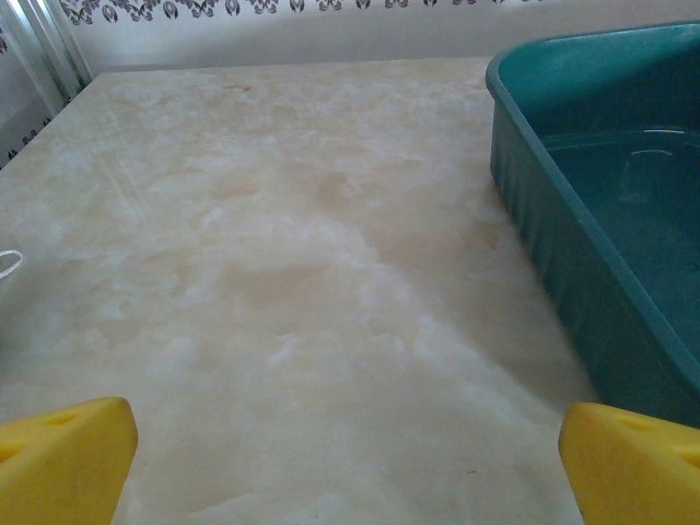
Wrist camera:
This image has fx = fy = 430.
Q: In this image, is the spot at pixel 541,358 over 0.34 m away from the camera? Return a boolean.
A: False
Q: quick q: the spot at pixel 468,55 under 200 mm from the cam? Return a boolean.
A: False
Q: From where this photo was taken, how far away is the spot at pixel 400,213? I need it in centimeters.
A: 24.3 cm
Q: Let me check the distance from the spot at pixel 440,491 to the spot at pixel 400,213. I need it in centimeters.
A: 14.5 cm
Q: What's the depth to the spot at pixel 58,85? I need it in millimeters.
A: 421 mm
